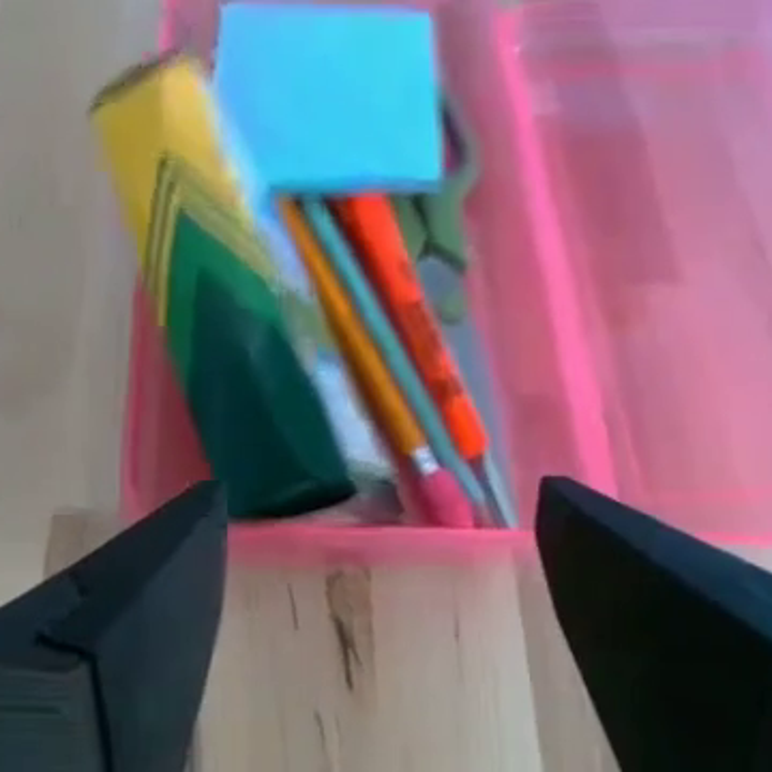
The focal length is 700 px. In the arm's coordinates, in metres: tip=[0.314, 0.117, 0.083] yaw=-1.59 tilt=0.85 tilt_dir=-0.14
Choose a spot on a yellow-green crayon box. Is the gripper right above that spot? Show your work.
Yellow-green crayon box: pixel (217, 301)
Where the gripper would land: (314, 610)
Gap right in the image ~ -0.030 m
Gap up in the image ~ 0.044 m
Image right, in the arm's axes = (cos(yaw), sin(yaw)) = (cos(-1.59), sin(-1.59)) = (-0.019, -1.000)
Image up, in the arm's axes = (-sin(yaw), cos(yaw)) = (1.000, -0.019)
Move = gap right * image right + gap up * image up = -0.030 * (-0.019, -1.000) + 0.044 * (1.000, -0.019) = (0.045, 0.029) m
Goal = tip + move = (0.314, 0.117) + (0.045, 0.029) = (0.359, 0.146) m
Distance to move = sqrt(0.045**2 + 0.029**2) = 0.054 m
Lined up (within 0.02 m)? 0.054 >= 0.02, so no
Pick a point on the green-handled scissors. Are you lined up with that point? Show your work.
Green-handled scissors: pixel (442, 226)
Where the gripper would land: (314, 610)
Gap right in the image ~ 0.042 m
Gap up in the image ~ 0.128 m
Image right, in the arm's axes = (cos(yaw), sin(yaw)) = (cos(-1.59), sin(-1.59)) = (-0.019, -1.000)
Image up, in the arm's axes = (-sin(yaw), cos(yaw)) = (1.000, -0.019)
Move = gap right * image right + gap up * image up = 0.042 * (-0.019, -1.000) + 0.128 * (1.000, -0.019) = (0.127, -0.044) m
Goal = tip + move = (0.314, 0.117) + (0.127, -0.044) = (0.441, 0.073) m
Distance to move = sqrt(0.127**2 + (-0.044)**2) = 0.134 m
Lined up (within 0.02 m)? 0.134 >= 0.02, so no
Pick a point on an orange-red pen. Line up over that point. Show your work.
Orange-red pen: pixel (421, 322)
Where the gripper would land: (314, 610)
Gap right in the image ~ 0.032 m
Gap up in the image ~ 0.089 m
Image right, in the arm's axes = (cos(yaw), sin(yaw)) = (cos(-1.59), sin(-1.59)) = (-0.019, -1.000)
Image up, in the arm's axes = (-sin(yaw), cos(yaw)) = (1.000, -0.019)
Move = gap right * image right + gap up * image up = 0.032 * (-0.019, -1.000) + 0.089 * (1.000, -0.019) = (0.088, -0.034) m
Goal = tip + move = (0.314, 0.117) + (0.088, -0.034) = (0.402, 0.083) m
Distance to move = sqrt(0.088**2 + (-0.034)**2) = 0.094 m
Lined up before the move (within 0.02 m)? 0.094 >= 0.02, so no
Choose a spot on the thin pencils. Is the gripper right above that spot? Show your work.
Thin pencils: pixel (365, 352)
Where the gripper would land: (314, 610)
Gap right in the image ~ 0.014 m
Gap up in the image ~ 0.076 m
Image right, in the arm's axes = (cos(yaw), sin(yaw)) = (cos(-1.59), sin(-1.59)) = (-0.019, -1.000)
Image up, in the arm's axes = (-sin(yaw), cos(yaw)) = (1.000, -0.019)
Move = gap right * image right + gap up * image up = 0.014 * (-0.019, -1.000) + 0.076 * (1.000, -0.019) = (0.076, -0.015) m
Goal = tip + move = (0.314, 0.117) + (0.076, -0.015) = (0.390, 0.102) m
Distance to move = sqrt(0.076**2 + (-0.015)**2) = 0.077 m
Lined up (within 0.02 m)? 0.077 >= 0.02, so no
